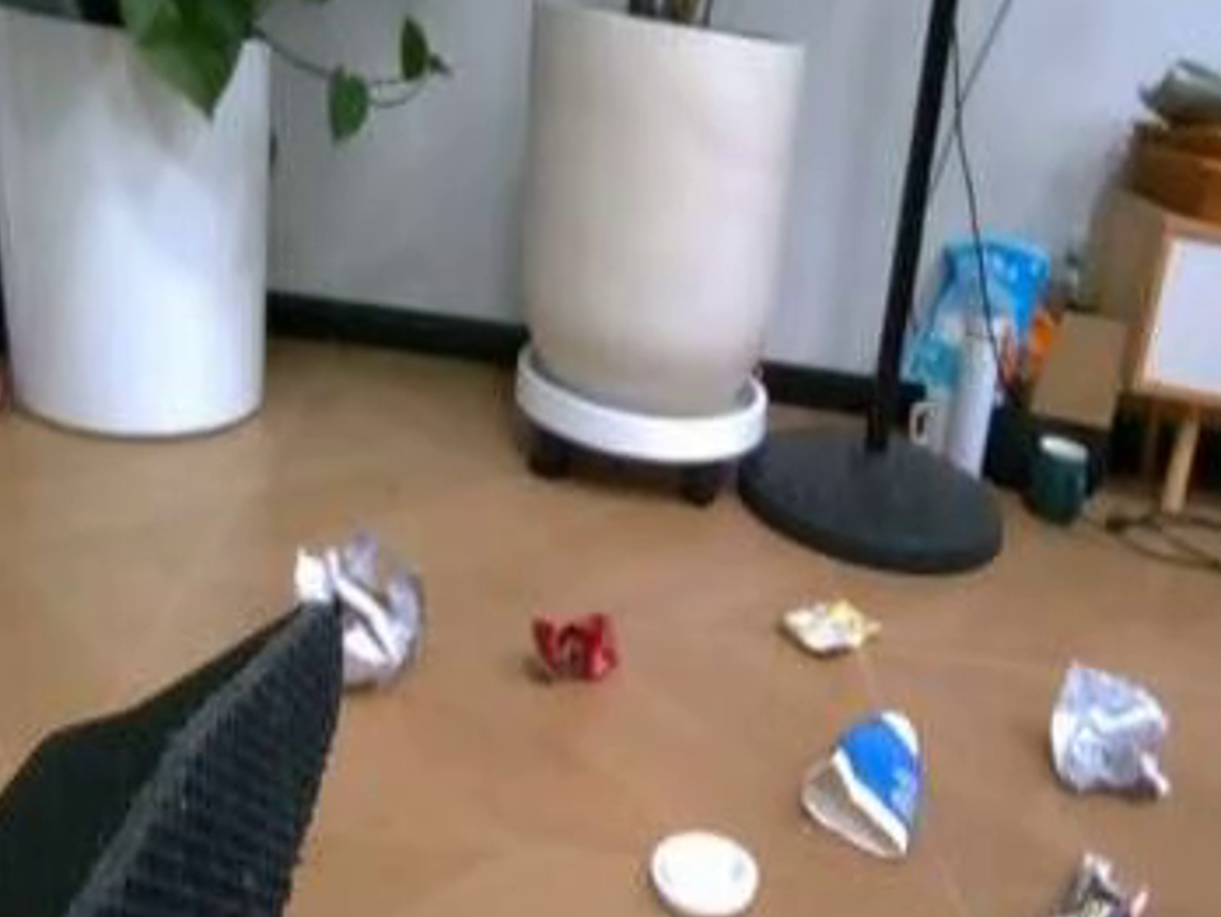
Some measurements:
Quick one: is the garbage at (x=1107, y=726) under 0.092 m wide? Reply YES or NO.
NO
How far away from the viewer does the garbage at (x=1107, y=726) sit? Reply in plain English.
Roughly 1.21 m.
